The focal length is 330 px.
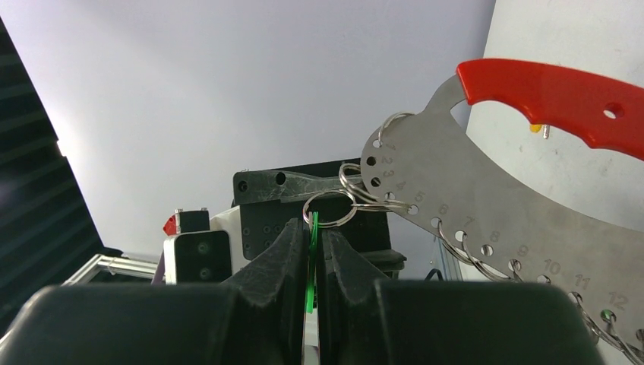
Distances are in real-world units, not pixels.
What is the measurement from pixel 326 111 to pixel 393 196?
0.485 metres

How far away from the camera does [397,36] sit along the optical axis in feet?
1.760

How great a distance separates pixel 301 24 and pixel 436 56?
23.0 centimetres

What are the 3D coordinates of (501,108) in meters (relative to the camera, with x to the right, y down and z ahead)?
(0.229, -0.092, 0.411)

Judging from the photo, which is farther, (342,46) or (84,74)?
(84,74)

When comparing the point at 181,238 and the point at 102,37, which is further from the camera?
the point at 102,37

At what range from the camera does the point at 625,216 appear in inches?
7.57

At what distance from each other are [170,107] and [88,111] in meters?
0.209

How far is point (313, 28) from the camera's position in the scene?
554 mm

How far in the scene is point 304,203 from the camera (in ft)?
0.712

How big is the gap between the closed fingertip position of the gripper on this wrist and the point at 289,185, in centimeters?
5.9

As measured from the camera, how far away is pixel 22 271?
198.8cm

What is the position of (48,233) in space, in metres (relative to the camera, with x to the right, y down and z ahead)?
(-1.756, 0.335, 2.105)

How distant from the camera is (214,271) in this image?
0.239m

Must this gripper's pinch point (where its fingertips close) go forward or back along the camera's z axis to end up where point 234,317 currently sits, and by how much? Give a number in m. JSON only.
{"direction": "back", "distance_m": 0.109}

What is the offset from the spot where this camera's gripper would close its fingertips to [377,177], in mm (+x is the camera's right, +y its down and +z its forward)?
(30, -20, 6)

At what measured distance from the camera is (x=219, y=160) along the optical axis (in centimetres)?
71.9

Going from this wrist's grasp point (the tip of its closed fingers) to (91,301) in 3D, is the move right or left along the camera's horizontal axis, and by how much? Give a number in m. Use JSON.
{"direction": "left", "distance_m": 0.019}

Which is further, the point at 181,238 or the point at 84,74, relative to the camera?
the point at 84,74

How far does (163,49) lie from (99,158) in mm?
345

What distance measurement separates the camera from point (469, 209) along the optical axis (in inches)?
5.60

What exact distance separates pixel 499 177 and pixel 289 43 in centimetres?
51.0

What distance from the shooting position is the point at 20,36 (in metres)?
0.664

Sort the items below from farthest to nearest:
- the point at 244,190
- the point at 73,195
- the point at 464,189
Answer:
the point at 73,195 → the point at 244,190 → the point at 464,189

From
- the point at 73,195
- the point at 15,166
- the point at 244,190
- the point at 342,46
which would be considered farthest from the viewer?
the point at 73,195

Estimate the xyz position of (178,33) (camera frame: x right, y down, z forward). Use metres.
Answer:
(-0.258, -0.271, 0.599)

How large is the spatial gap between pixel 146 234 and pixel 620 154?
3.149 feet
